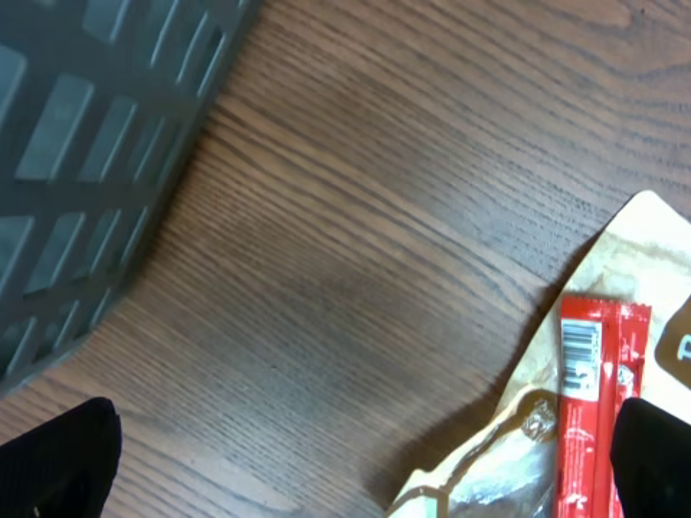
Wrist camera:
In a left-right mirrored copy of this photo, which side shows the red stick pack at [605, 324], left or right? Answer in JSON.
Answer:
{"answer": "left"}
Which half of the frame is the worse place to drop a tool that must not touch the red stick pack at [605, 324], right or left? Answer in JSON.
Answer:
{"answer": "right"}
